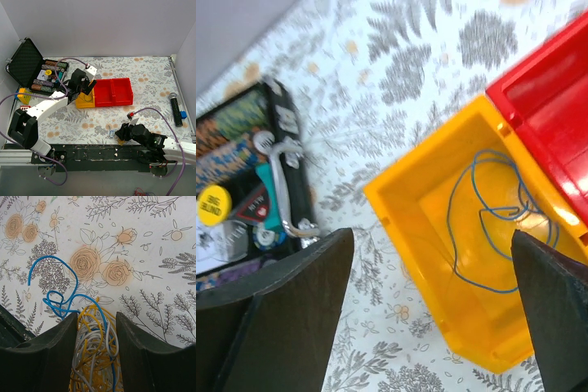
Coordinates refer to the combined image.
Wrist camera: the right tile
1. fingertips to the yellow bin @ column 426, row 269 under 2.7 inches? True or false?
false
